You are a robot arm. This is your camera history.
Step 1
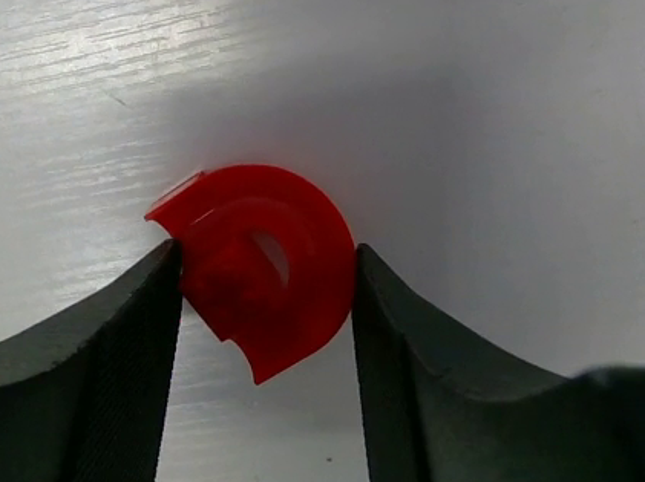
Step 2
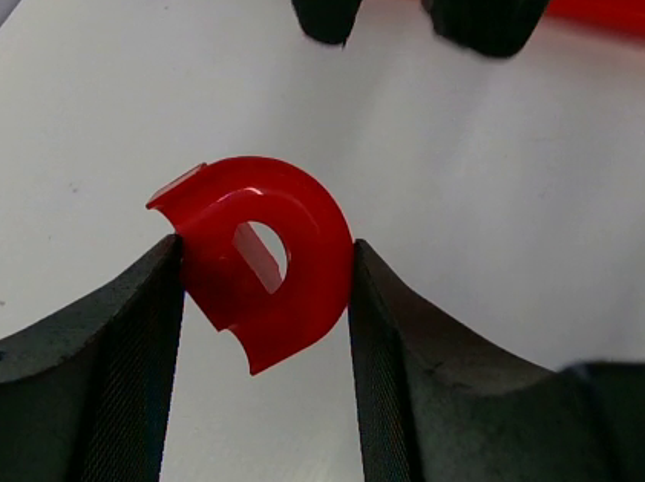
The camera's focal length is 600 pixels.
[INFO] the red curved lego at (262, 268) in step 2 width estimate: 0.040 m
